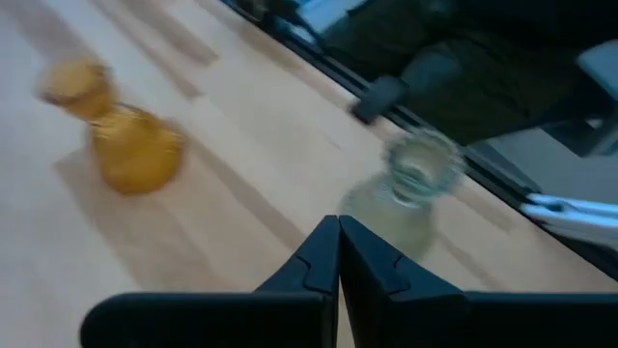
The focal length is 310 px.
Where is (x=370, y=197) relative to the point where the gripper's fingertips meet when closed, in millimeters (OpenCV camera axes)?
(38, -3, 143)

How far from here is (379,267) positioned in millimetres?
68

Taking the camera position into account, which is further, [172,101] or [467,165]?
[172,101]

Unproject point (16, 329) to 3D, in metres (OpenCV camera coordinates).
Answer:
(-0.198, 0.102, 0.209)

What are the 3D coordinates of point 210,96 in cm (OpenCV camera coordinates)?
(-9.8, -7.9, 30.5)

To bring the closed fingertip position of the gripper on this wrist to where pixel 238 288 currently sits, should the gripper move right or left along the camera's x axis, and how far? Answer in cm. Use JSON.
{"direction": "left", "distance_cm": 6.2}

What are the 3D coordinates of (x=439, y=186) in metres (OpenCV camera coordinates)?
(0.065, 0.004, 0.157)

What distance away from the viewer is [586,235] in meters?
0.217

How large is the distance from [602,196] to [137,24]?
49.2 centimetres

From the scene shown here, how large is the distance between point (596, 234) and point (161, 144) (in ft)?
1.054

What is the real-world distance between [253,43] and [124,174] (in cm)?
19.4

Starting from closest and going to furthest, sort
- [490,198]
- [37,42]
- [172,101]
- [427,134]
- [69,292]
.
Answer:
[427,134], [69,292], [490,198], [172,101], [37,42]

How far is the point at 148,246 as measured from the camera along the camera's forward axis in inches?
9.27

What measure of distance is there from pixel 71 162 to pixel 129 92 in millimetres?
86

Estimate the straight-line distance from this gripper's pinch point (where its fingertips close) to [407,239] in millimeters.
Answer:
145

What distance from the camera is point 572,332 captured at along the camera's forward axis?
0.118 feet

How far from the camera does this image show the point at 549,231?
238mm

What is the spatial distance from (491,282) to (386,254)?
0.633ft

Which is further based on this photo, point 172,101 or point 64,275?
point 172,101

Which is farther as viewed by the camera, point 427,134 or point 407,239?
point 407,239

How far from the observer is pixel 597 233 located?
0.209 m

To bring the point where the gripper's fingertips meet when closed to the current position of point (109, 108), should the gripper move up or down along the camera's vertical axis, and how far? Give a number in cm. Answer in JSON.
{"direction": "up", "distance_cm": 6.4}

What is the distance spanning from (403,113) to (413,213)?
100 mm

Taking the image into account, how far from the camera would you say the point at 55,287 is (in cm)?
22.2

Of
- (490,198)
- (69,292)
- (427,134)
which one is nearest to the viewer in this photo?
(427,134)

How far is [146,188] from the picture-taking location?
24.9cm

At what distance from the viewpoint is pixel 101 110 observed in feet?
0.646
